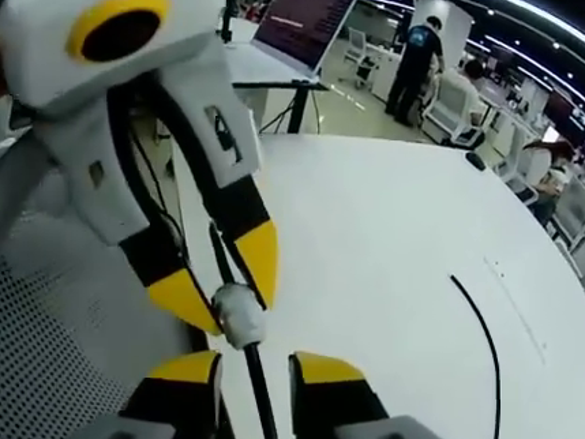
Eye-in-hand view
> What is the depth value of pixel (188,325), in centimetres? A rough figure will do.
28 cm
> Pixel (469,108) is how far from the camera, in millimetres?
2295 mm
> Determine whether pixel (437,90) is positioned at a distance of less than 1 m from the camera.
Nope
